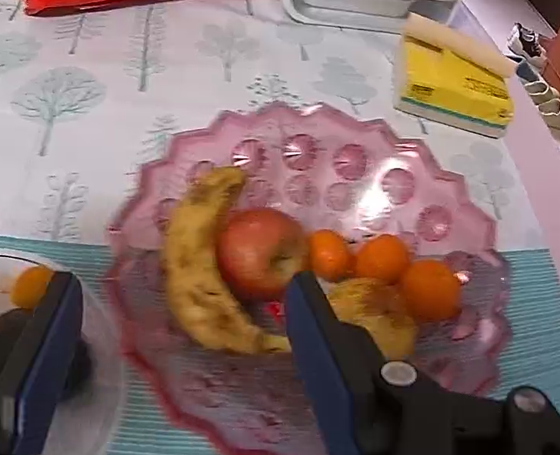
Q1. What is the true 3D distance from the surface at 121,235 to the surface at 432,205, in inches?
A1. The segment joining the surface at 121,235 and the surface at 432,205 has a length of 9 in.

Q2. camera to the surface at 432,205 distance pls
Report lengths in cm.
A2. The surface at 432,205 is at a depth of 36 cm.

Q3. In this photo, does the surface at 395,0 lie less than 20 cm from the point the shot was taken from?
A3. no

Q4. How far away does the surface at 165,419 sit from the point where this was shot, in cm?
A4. Measured from the camera, the surface at 165,419 is 29 cm away.

